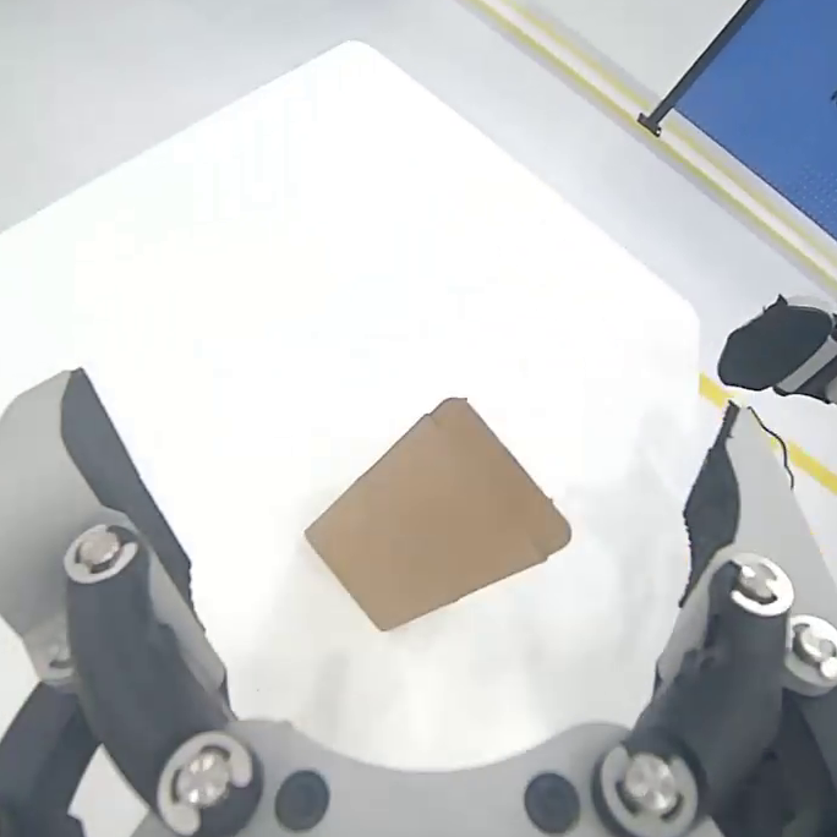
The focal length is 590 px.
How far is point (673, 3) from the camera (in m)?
2.546
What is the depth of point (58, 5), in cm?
141.3
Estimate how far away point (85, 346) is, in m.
0.356
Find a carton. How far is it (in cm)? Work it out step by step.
Location: (435, 515)
Edges: (377, 461), (483, 587)
Apparent size = √((483 - 377)² + (587 - 461)²) = 165 px
Physical size ≈ 7.9 cm
Distance = focal length · physical size / apparent size = 590 · 7.9 / 165 = 28.2 cm
